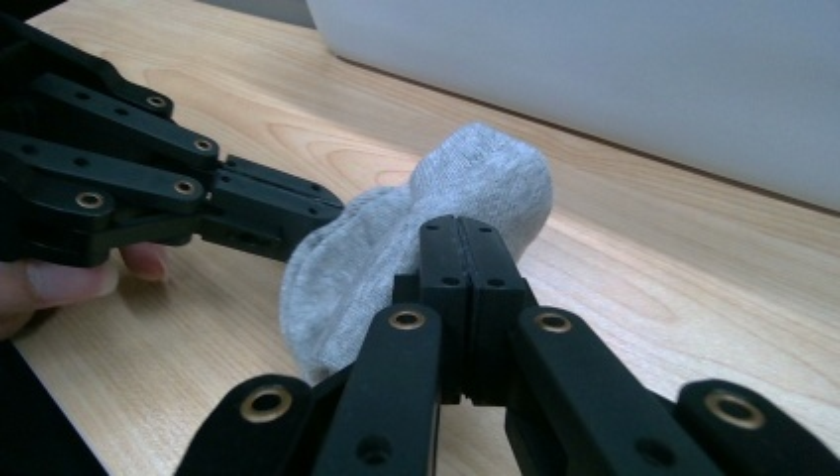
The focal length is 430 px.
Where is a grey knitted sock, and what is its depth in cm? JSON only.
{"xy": [482, 179], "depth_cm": 9.3}
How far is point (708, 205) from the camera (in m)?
0.157
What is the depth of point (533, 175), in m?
0.096
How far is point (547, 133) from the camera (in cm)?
19.2
